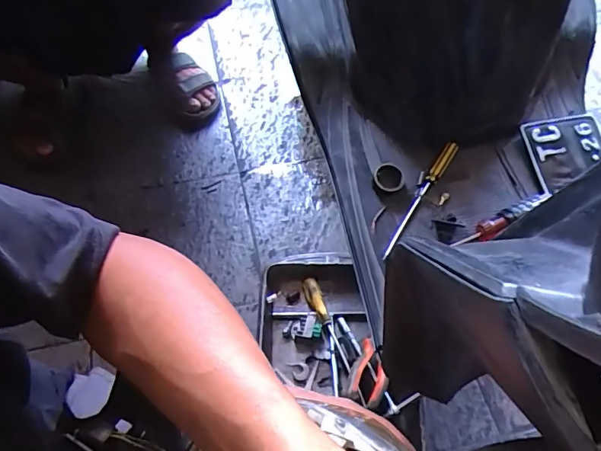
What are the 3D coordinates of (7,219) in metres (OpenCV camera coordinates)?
(-0.169, -0.004, 0.273)

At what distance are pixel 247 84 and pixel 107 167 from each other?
0.388 meters

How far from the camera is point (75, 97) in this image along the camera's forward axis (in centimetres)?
104.1

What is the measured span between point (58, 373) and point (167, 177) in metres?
0.555

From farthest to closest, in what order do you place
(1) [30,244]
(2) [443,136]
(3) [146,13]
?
(3) [146,13], (2) [443,136], (1) [30,244]

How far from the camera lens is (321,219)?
91.4cm

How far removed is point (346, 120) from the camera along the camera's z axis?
606 mm

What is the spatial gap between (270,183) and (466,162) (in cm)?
44.5

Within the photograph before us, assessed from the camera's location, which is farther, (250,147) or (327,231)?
(250,147)

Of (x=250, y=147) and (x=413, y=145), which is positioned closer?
(x=413, y=145)

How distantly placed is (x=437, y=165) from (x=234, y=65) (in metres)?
0.743

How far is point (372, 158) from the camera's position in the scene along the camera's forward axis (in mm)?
614

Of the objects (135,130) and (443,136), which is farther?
(135,130)

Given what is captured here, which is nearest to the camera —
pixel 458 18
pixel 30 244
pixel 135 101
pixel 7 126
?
pixel 30 244

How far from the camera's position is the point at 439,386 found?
541 mm

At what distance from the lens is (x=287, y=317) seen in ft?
2.610

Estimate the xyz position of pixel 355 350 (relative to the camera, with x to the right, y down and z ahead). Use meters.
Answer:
(0.087, 0.197, 0.748)

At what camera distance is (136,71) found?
1.156 m

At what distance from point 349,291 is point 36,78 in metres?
0.781

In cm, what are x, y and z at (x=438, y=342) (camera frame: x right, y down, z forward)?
(14.6, 12.4, 50.0)

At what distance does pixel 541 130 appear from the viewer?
2.062ft

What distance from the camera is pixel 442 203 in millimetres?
602

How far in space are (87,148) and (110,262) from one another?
0.782 metres
